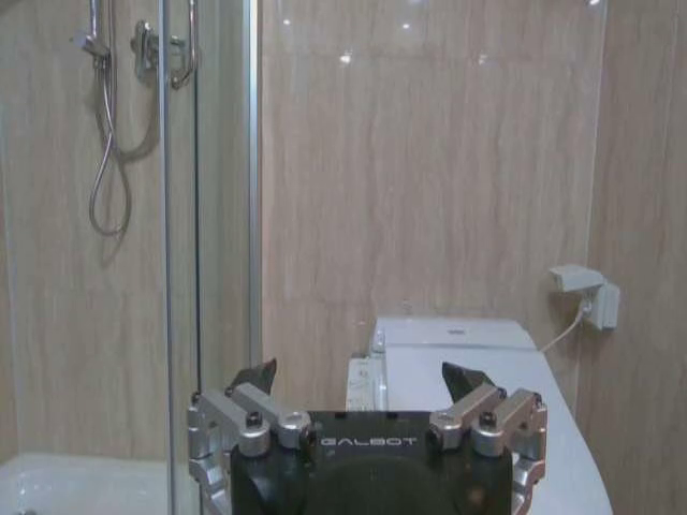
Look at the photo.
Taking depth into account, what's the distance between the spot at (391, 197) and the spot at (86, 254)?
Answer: 1022 millimetres
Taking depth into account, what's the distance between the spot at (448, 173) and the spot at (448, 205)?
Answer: 76 millimetres
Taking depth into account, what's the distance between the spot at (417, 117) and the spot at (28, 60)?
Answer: 1251 millimetres
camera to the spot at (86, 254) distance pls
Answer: 1160 millimetres
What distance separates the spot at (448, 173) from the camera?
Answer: 1095 millimetres
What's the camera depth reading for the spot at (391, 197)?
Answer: 1109 millimetres
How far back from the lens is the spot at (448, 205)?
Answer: 1103 millimetres
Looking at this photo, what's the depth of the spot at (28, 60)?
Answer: 1119 millimetres
